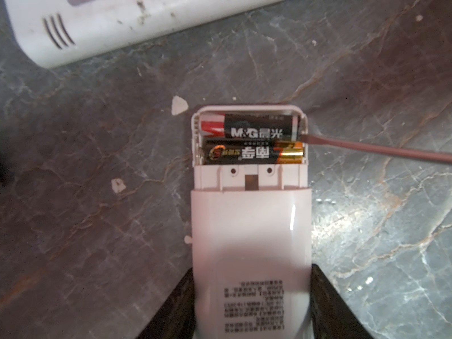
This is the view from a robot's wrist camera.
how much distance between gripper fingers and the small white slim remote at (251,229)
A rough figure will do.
About 3 cm straight-line.
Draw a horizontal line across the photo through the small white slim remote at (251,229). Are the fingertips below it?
Yes.
